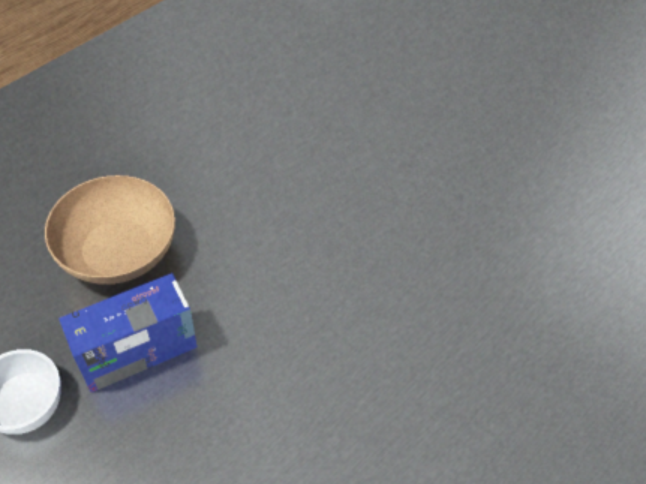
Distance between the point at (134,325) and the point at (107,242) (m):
0.12
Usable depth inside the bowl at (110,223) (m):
0.03
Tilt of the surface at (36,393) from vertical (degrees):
90
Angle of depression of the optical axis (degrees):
54
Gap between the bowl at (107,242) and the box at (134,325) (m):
0.03
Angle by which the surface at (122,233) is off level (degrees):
0
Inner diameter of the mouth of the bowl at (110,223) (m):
0.09
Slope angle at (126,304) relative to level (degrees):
0
